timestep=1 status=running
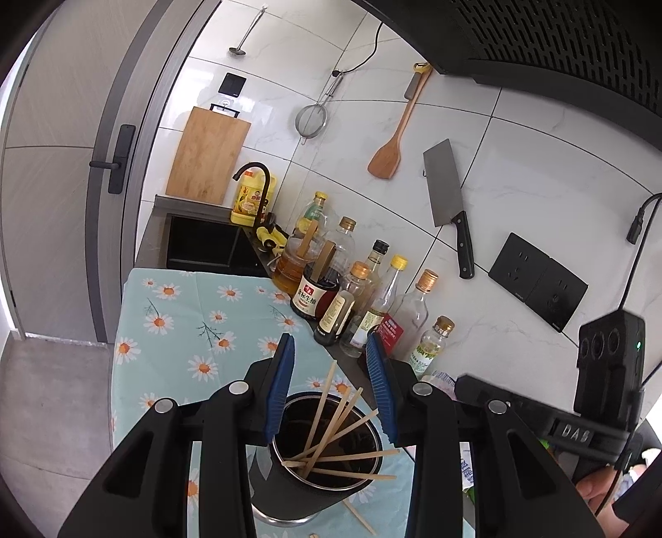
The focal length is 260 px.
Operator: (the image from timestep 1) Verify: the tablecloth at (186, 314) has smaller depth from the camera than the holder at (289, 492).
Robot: No.
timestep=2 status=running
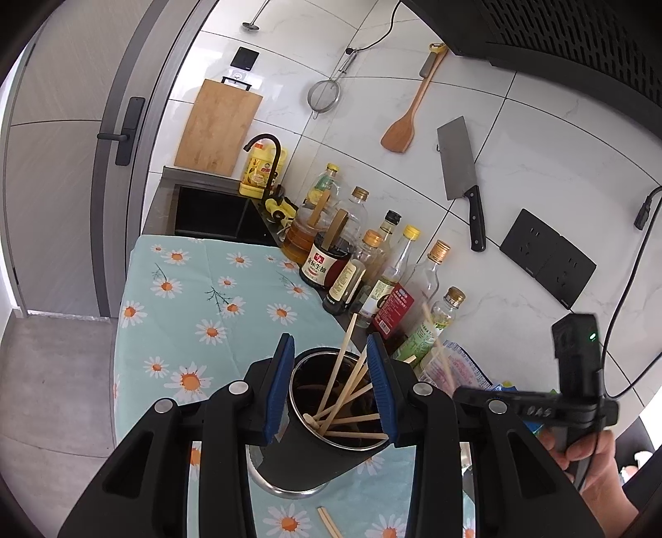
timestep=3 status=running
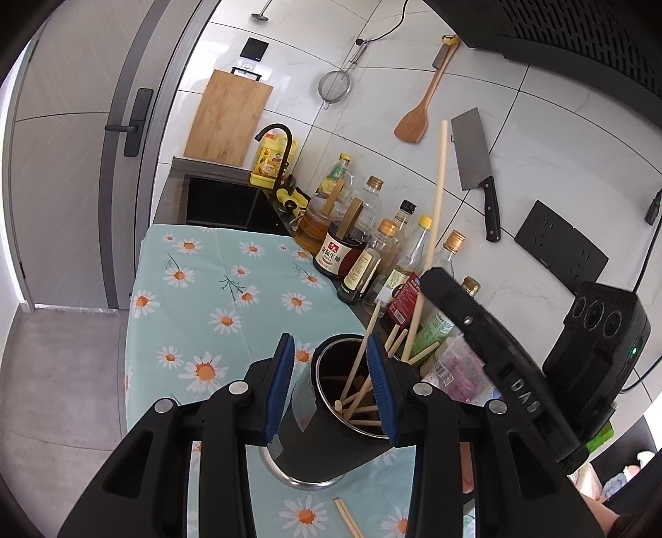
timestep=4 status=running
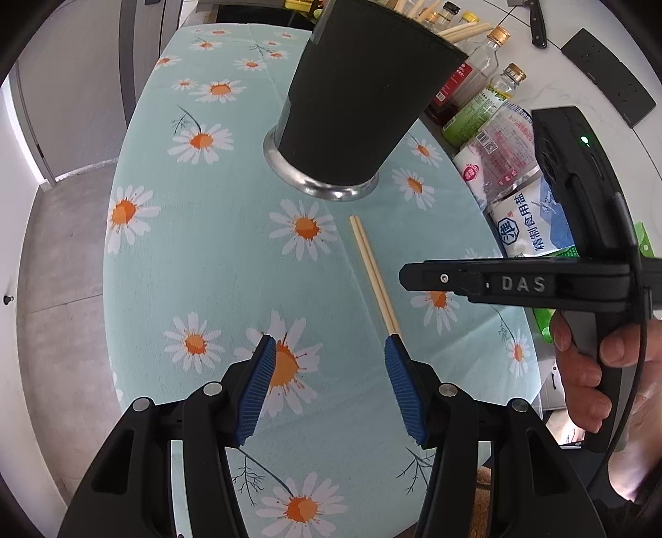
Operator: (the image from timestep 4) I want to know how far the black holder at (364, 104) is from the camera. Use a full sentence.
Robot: The depth of the black holder at (364, 104) is 136 mm.
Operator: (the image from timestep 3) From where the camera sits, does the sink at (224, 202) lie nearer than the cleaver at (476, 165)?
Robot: No.
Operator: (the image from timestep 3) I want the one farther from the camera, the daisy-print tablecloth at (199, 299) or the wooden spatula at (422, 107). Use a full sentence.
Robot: Checking the daisy-print tablecloth at (199, 299) against the wooden spatula at (422, 107), the farther from the camera turns out to be the wooden spatula.
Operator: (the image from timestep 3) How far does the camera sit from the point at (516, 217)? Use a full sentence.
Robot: Relative to the camera, the point at (516, 217) sits at a depth of 365 mm.
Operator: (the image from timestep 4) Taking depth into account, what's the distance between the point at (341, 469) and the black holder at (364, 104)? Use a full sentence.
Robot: A straight line from the point at (341, 469) to the black holder at (364, 104) would be 240 mm long.
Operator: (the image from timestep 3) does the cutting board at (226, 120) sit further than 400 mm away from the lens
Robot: Yes.
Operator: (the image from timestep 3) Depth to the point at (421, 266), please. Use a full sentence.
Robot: The camera depth at the point at (421, 266) is 488 mm.
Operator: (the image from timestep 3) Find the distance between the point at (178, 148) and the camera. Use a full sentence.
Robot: Seen from the camera, the point at (178, 148) lies at a depth of 772 mm.
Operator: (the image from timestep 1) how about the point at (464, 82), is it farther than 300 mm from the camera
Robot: Yes.
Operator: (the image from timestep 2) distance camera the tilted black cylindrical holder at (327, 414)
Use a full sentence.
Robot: The distance between the lens and the tilted black cylindrical holder at (327, 414) is 224 mm.
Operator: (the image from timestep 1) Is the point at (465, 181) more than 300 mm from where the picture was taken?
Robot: Yes.
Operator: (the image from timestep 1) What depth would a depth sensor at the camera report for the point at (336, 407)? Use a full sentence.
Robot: The point at (336, 407) lies at roughly 229 mm from the camera.
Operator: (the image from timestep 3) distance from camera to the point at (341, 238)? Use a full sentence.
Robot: Along the camera's viewing axis, the point at (341, 238) is 572 mm out.
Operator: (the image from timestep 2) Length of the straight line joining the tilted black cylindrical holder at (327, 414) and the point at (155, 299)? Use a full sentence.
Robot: Measured in 3D, the distance from the tilted black cylindrical holder at (327, 414) to the point at (155, 299) is 340 mm.
